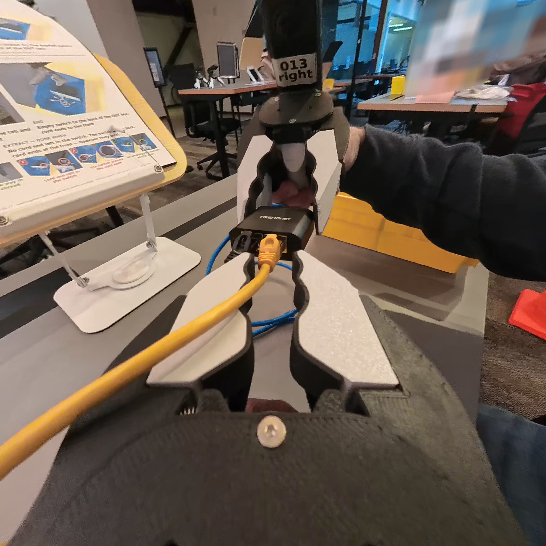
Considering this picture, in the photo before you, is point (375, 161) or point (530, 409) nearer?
point (375, 161)

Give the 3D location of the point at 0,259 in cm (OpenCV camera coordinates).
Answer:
(-177.6, -8.6, 149.1)

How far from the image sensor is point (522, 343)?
1037 millimetres

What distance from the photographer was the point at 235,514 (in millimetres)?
39

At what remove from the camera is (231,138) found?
4.272m

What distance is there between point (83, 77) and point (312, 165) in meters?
0.405

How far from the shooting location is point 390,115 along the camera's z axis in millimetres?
1465

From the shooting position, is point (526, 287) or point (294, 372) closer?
point (294, 372)

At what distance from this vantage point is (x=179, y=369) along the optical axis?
6.5 cm

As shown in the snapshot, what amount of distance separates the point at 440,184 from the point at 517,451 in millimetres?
289

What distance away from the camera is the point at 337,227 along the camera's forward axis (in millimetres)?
468

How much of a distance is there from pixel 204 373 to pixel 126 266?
464 millimetres

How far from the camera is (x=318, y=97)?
22.0 centimetres

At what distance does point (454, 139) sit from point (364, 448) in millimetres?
2876

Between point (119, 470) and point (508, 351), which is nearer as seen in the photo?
point (119, 470)

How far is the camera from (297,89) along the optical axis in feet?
0.754

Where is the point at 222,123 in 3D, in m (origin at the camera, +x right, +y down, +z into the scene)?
(-0.567, -1.670, 2.560)

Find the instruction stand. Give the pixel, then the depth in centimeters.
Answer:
(126, 281), 41.3 centimeters
